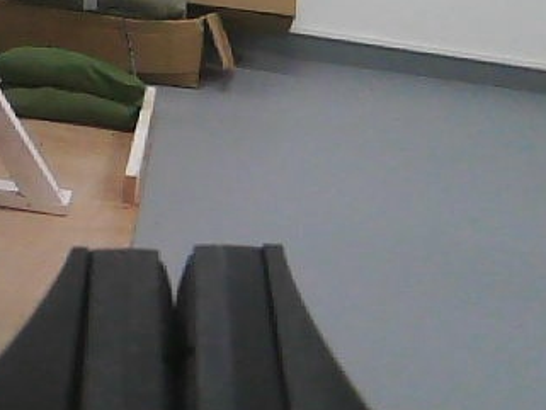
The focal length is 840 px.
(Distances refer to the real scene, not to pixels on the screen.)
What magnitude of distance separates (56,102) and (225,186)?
22.53 inches

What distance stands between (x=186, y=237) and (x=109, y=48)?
1075 mm

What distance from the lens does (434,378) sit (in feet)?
5.744

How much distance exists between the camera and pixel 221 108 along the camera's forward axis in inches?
112.74

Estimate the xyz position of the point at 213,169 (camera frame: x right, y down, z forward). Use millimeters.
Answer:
(-169, -101, 2410)

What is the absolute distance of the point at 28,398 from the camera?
0.092 m

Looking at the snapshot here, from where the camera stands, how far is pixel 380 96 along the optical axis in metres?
3.269

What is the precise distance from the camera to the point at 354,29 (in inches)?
137.40

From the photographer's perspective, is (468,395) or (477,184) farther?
(477,184)

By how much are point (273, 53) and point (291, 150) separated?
1002 millimetres

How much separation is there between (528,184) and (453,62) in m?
0.995

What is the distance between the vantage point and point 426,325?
191.1 centimetres

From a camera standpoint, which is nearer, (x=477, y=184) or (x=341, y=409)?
(x=341, y=409)

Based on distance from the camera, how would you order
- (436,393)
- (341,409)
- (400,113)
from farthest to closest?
(400,113), (436,393), (341,409)

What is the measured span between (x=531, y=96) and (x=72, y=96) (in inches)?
79.89

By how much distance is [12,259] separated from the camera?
1784mm

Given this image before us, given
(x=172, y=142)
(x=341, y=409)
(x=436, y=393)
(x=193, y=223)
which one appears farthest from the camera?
(x=172, y=142)

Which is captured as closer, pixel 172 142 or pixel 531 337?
pixel 531 337

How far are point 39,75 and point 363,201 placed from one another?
3.290 ft

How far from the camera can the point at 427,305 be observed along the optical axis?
198.4 centimetres

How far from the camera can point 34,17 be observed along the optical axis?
2.779 m

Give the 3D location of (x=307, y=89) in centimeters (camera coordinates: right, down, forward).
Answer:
(13.1, -43.7, 318.8)

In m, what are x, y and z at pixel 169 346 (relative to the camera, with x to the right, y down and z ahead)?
(-0.013, 0.017, 0.104)
